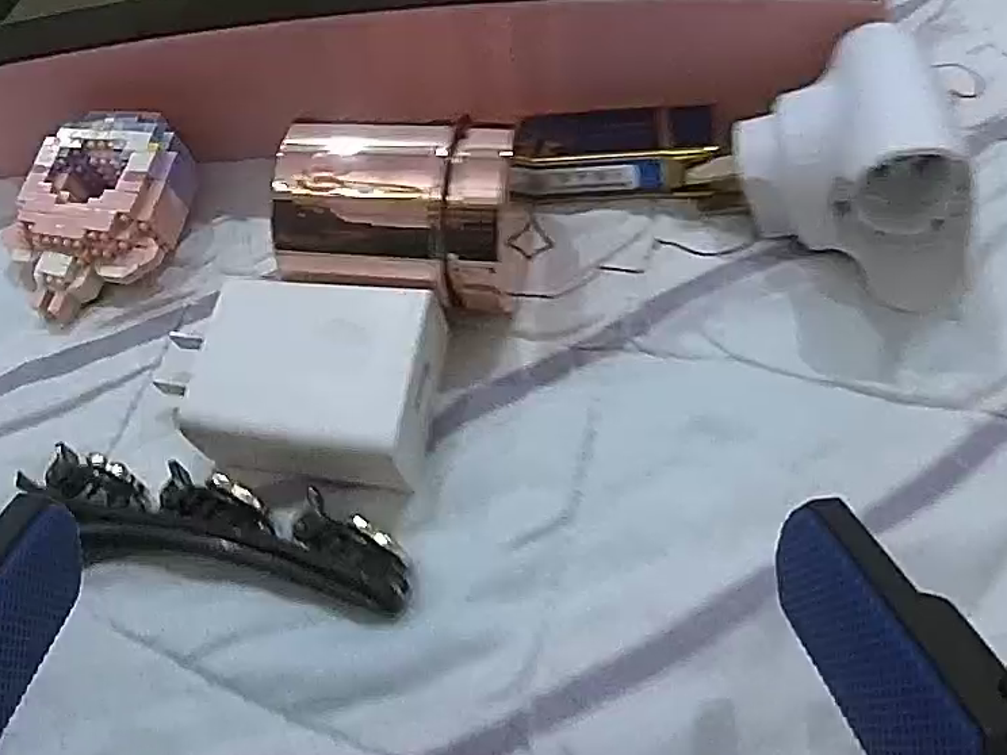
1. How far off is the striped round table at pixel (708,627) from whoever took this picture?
From the lens, the striped round table is about 5.4 inches away.
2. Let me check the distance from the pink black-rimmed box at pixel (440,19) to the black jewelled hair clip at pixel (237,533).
In the real scene, the pink black-rimmed box and the black jewelled hair clip are separated by 5.1 inches, point to point.
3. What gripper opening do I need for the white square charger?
The true width of the white square charger is 1.7 inches.
